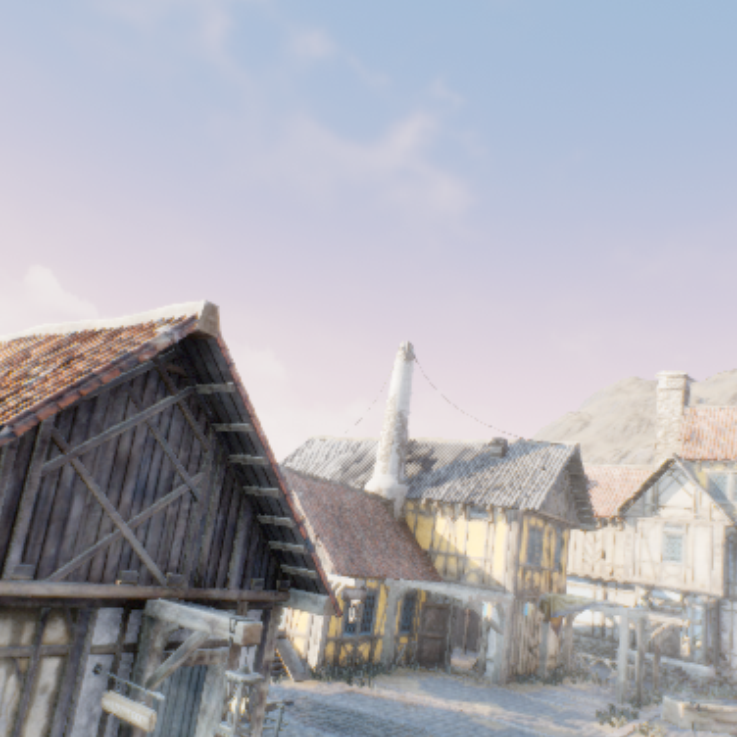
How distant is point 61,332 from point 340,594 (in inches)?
518

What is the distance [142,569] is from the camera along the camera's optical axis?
641cm

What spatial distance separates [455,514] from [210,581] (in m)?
17.2

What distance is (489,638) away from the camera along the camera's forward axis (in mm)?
21186

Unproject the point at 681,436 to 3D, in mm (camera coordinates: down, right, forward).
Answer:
(3445, 15007, 30461)

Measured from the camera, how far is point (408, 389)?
83.8 feet

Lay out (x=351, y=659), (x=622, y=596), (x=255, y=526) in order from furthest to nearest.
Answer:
(x=622, y=596) > (x=351, y=659) > (x=255, y=526)

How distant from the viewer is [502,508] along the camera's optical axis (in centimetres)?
2183

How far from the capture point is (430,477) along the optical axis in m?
25.0

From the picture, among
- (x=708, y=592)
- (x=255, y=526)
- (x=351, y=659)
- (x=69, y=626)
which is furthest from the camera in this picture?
(x=708, y=592)

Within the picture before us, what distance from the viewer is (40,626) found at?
5.73 meters

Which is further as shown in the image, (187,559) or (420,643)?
(420,643)

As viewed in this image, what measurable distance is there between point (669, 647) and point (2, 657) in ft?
95.4

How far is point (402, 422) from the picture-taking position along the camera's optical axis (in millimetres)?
25038

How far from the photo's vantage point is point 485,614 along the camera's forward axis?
18241mm

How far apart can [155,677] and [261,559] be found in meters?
1.94

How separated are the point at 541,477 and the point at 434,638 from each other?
6966 millimetres

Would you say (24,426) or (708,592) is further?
(708,592)

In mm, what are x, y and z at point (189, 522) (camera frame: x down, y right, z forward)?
(1779, -2042, 6944)

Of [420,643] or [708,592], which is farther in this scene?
[708,592]

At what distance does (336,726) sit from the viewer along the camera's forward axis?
13.0 metres

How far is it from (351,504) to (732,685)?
1869 cm

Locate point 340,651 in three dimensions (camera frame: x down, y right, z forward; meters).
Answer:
(8.60, -0.88, 18.26)
